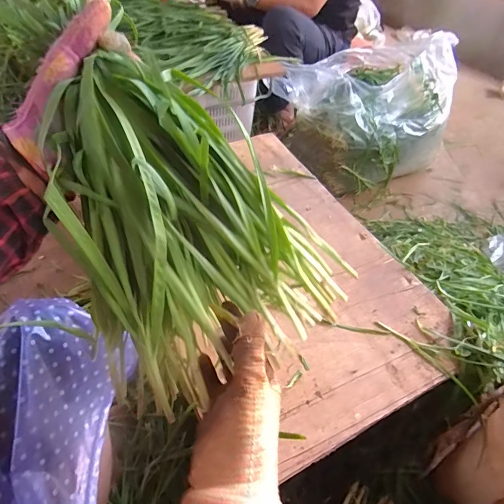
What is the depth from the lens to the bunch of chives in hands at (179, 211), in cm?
28.9
